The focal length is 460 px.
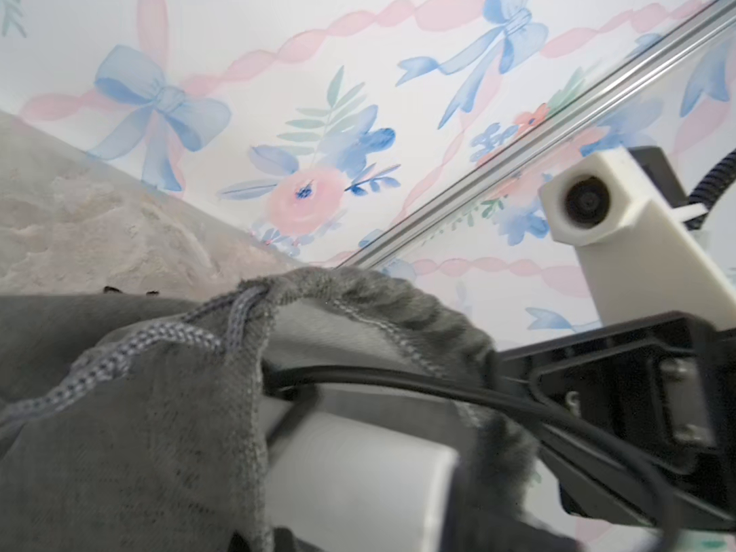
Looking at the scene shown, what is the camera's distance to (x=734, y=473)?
0.16 m

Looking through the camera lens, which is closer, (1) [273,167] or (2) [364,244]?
(1) [273,167]

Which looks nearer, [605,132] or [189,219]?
[189,219]

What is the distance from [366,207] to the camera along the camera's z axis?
751mm

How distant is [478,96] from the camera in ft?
2.18

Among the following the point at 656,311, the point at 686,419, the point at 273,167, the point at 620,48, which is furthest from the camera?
the point at 620,48

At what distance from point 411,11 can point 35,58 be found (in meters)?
0.35

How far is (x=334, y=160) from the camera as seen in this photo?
612 mm

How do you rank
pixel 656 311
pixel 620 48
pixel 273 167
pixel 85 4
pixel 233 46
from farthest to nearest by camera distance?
pixel 620 48, pixel 273 167, pixel 233 46, pixel 85 4, pixel 656 311

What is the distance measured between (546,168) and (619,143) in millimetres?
93

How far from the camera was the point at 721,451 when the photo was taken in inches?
6.35

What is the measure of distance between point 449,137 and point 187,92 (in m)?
0.41

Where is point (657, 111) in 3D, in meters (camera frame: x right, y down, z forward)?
(0.391, -0.216, 0.765)

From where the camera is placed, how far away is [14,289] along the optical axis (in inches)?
9.33

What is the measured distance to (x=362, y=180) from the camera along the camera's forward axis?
68.3 cm

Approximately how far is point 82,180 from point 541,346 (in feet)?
1.16

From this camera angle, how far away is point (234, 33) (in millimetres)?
395

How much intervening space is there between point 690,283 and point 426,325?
106 mm

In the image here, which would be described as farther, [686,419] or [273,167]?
[273,167]

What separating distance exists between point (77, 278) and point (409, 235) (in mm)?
619

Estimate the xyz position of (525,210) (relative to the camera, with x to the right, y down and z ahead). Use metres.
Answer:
(0.234, -0.096, 0.802)

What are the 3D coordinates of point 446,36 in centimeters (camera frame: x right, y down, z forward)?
(7.9, -24.7, 54.5)

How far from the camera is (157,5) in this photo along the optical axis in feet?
1.10
